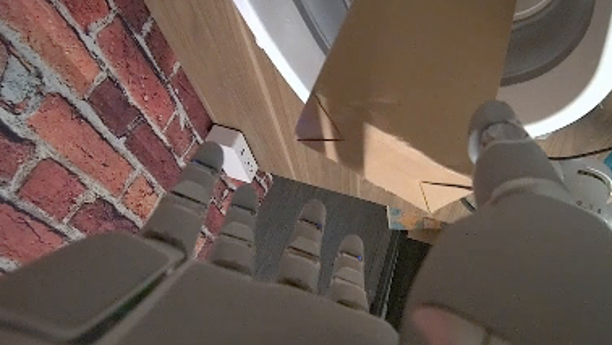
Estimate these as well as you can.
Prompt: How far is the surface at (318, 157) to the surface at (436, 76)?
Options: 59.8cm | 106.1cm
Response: 59.8cm

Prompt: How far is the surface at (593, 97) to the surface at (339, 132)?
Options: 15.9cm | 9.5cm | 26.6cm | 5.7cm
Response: 15.9cm

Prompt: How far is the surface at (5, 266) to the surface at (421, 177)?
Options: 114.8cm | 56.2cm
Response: 56.2cm

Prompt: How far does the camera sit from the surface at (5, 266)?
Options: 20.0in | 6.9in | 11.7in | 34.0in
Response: 20.0in

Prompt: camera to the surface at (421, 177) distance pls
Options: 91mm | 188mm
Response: 188mm

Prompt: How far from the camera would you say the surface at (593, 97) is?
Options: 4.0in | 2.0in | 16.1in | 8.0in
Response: 8.0in

